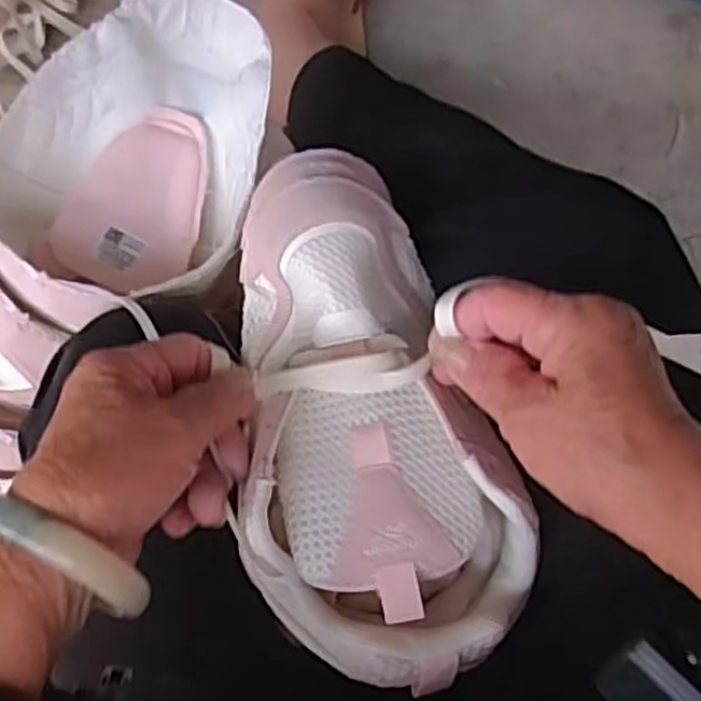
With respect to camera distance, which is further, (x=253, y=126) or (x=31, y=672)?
(x=253, y=126)

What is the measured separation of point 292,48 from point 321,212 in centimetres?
28.6

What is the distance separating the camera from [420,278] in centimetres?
39.6

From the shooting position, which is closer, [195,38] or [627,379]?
[627,379]

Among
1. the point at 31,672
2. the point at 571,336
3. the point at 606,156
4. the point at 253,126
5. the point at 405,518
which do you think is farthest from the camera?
the point at 606,156

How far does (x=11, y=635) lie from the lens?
0.241 metres

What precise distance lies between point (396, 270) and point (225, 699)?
209 mm

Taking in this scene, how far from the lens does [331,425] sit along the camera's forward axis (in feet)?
1.102

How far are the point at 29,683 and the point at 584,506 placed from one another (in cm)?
18.8

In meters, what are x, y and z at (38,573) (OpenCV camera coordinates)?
(-0.097, 0.070, 0.249)

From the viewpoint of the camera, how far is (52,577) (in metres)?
0.252

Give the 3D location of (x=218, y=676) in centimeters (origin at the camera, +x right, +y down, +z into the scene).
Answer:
(-5.9, 14.5, 35.0)

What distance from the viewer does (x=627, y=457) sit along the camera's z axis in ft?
0.846

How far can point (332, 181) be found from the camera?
0.387 metres

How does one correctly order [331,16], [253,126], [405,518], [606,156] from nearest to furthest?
[405,518], [253,126], [331,16], [606,156]

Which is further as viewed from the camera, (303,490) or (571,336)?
(303,490)

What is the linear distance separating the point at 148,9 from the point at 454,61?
0.987 ft

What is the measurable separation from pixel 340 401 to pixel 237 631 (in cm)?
11.8

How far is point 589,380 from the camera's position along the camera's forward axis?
0.265 meters

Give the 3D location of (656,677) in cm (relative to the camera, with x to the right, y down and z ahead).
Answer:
(9.9, 10.5, 25.0)

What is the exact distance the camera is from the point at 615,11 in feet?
2.382

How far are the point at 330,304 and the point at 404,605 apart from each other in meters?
0.131

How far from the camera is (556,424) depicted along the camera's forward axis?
0.882 feet
